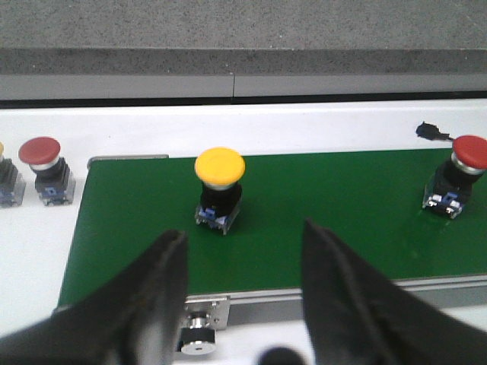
Question: To move the red button at pixel [41, 150] farther from the middle of the picture, which way would it have to go, left or right?
Answer: Left.

Question: To tow the red button at pixel [41, 150] closer to the centre of the photo, which side of it should the rope be tied to, left or right?
Answer: Right.

